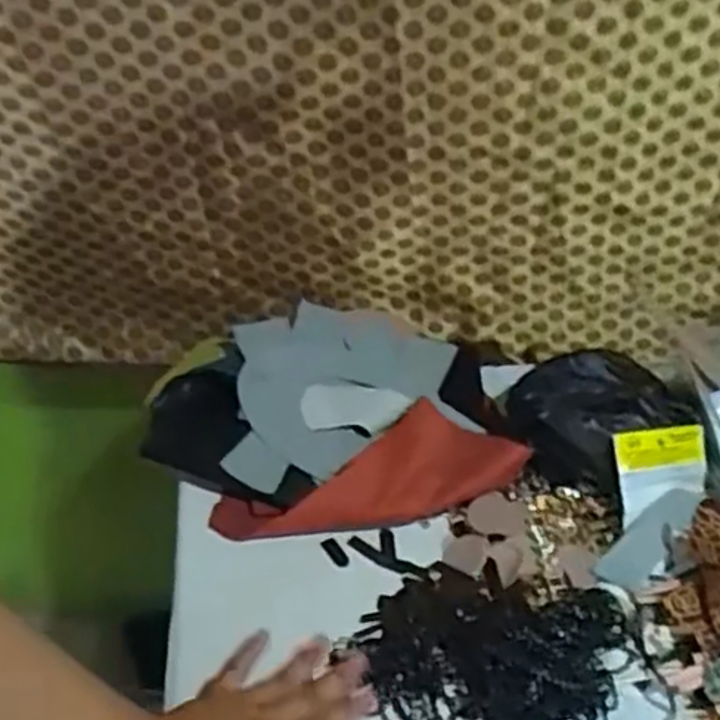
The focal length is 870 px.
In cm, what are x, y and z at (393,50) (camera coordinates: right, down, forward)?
(2.5, -24.6, 69.7)

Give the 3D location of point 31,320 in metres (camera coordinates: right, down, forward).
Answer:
(-0.358, -0.043, 0.917)

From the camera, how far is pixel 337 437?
76.3 centimetres

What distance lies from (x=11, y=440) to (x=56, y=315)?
0.280 meters

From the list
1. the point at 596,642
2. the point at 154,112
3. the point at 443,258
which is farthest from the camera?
the point at 443,258

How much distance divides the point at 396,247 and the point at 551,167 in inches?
6.31

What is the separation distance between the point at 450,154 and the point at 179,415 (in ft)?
1.088

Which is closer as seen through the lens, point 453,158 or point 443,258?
point 453,158

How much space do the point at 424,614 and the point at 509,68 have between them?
437 millimetres

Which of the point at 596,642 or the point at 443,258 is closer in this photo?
the point at 596,642

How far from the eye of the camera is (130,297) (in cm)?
89.8

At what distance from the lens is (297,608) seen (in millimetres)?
677

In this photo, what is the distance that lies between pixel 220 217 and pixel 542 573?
0.430 metres

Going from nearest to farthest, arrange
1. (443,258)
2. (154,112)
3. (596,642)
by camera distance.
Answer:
(596,642), (154,112), (443,258)

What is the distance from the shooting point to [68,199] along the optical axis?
0.786 metres

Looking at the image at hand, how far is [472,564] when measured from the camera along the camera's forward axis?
696 millimetres

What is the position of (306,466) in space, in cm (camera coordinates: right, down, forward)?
(-4.7, 9.2, 74.4)

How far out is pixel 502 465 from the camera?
72.0cm

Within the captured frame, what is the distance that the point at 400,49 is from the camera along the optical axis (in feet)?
2.279

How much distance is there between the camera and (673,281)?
89.1cm

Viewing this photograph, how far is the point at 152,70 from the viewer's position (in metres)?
0.694

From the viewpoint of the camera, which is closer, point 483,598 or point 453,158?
point 483,598

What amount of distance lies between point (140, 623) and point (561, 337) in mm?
999
